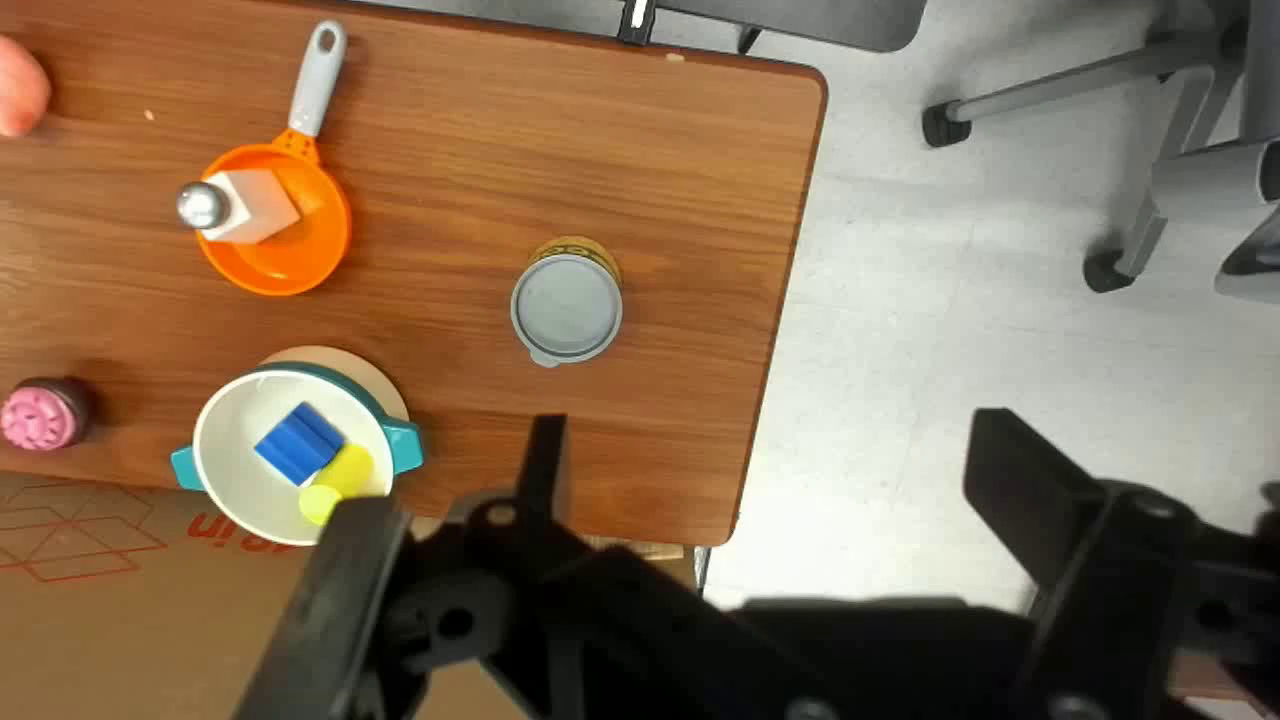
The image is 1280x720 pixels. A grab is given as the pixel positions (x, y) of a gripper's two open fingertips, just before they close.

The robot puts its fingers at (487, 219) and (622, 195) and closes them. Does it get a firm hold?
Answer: No

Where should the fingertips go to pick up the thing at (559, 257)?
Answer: [[504, 274], [636, 312]]

